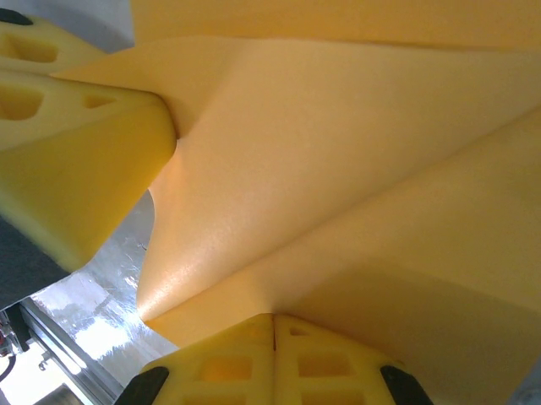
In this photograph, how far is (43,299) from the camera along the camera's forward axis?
242 millimetres

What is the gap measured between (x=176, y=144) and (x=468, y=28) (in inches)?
2.48

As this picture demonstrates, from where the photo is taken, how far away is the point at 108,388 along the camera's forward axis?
0.224 meters

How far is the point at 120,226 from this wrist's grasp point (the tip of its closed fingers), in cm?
7.3

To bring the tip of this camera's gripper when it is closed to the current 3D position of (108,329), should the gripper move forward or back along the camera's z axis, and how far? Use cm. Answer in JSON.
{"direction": "forward", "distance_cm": 8.6}

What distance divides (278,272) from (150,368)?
3.5 cm

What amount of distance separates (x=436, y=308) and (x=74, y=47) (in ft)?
0.313

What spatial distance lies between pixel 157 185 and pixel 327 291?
0.055m

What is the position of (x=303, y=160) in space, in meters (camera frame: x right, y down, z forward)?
(0.007, -0.009, 0.067)

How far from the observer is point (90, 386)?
0.256 meters

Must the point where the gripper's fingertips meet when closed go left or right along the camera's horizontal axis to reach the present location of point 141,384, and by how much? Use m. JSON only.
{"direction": "left", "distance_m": 0.024}

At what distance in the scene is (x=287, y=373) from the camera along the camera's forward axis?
0.062 metres

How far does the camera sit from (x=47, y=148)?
54 millimetres

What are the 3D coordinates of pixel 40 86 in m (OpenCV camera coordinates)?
(-0.044, -0.023, 0.062)

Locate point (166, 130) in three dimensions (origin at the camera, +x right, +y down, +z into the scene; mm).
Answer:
(-24, -17, 76)

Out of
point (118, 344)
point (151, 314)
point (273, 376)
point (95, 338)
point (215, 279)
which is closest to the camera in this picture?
point (273, 376)

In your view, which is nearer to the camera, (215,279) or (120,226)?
(215,279)

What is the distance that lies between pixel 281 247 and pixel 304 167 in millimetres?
22

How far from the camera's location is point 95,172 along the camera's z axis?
0.064 meters

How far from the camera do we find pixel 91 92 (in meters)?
0.066

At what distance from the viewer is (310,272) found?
78 millimetres

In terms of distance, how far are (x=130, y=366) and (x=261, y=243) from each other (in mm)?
147

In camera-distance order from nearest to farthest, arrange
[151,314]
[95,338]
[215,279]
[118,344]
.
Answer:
[215,279] → [151,314] → [118,344] → [95,338]

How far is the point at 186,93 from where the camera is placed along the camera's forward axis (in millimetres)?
74

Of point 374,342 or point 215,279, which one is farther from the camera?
point 215,279

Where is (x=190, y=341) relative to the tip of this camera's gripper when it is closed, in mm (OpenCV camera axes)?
(-29, 13, 24)

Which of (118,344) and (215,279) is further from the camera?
(118,344)
